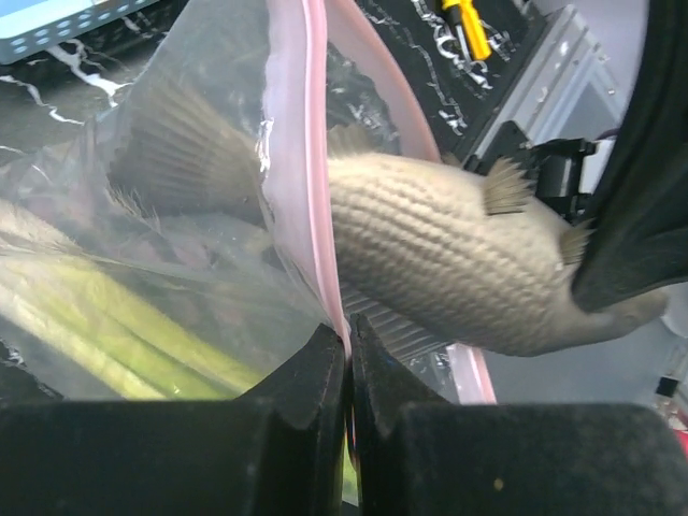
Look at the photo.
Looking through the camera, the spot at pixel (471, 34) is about 503 millimetres away.
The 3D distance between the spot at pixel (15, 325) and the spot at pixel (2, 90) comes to 161 millimetres.
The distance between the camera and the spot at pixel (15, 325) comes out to 313 millimetres.
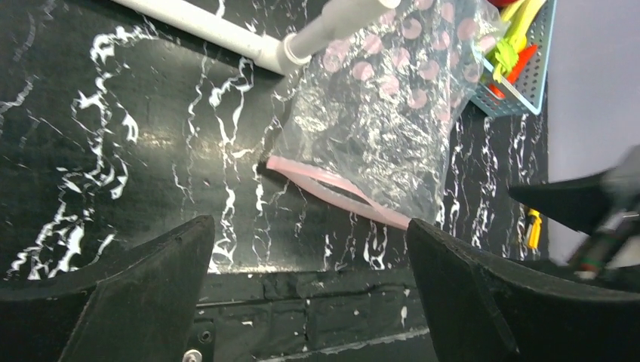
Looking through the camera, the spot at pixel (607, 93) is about 702 millimetres away.
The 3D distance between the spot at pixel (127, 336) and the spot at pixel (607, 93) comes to 955 millimetres.
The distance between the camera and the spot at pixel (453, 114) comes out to 437 millimetres.
